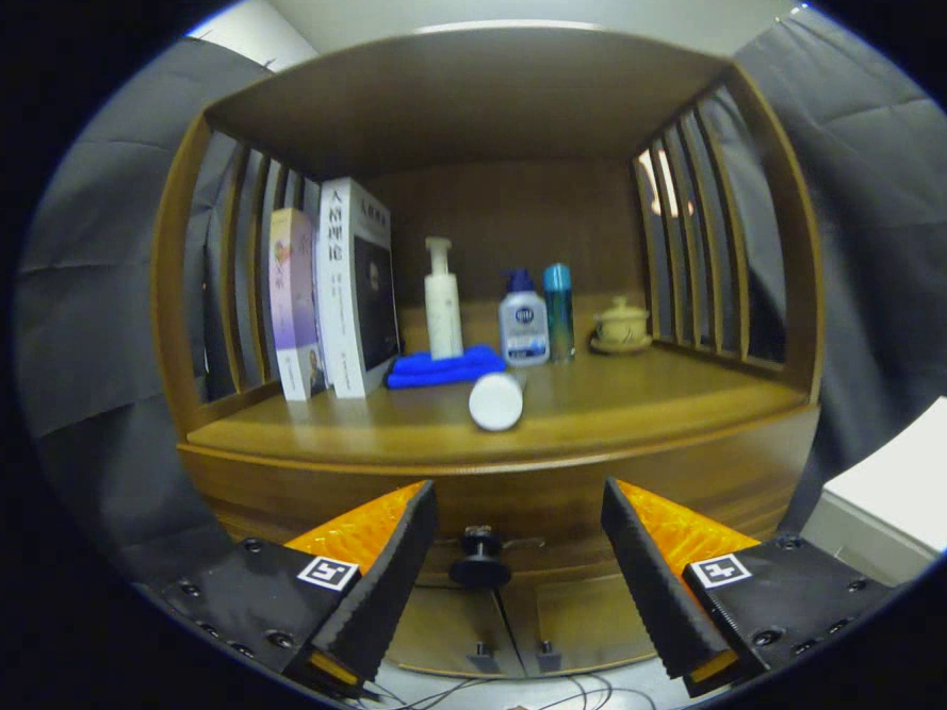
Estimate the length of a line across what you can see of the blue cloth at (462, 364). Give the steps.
True span ≈ 12.8 cm
Endpoints: (390, 374), (502, 359)
Apparent span = sqrt((502 - 390)^2 + (374 - 359)^2) = 113 px
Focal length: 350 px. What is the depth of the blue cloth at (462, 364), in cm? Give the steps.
Distance = focal length * true span / apparent span = 350 * 12.8 / 113 = 39.6 cm
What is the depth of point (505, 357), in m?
0.44
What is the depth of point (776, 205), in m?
0.22
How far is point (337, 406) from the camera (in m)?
0.30
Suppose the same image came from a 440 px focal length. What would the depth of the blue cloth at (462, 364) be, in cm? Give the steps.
Distance = focal length * true span / apparent span = 440 * 12.8 / 113 = 49.8 cm
